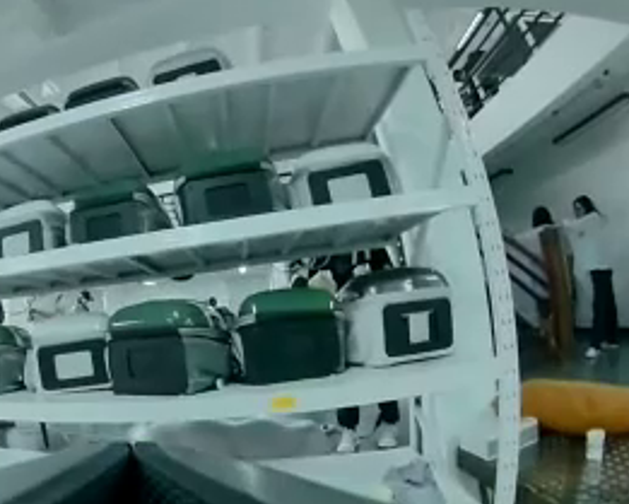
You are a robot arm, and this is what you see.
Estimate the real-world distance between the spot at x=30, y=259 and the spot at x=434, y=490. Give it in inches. Somewhere around 49.0 inches.
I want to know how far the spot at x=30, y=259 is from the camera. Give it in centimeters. I'd estimate 75.7 centimeters.
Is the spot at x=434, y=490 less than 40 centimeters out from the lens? no
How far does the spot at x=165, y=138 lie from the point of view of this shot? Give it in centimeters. Its depth is about 117.1 centimeters.
